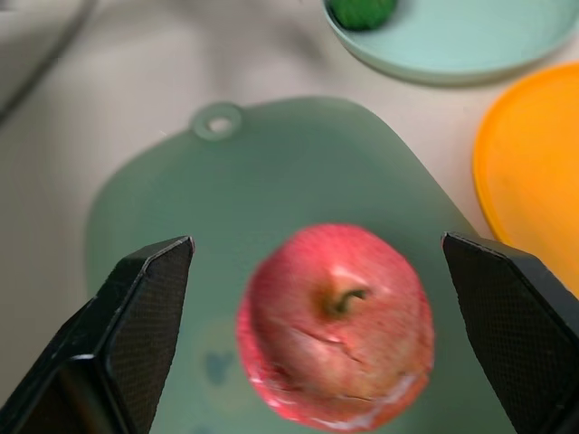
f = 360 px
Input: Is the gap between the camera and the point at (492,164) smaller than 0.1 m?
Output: no
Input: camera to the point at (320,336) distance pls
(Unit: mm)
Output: about 119 mm
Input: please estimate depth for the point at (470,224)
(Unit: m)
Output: about 0.203 m
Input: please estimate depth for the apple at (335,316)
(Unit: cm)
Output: about 12.2 cm
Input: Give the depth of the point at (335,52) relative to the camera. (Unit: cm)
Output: about 28.5 cm
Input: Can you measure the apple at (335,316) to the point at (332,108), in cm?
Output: about 17.5 cm
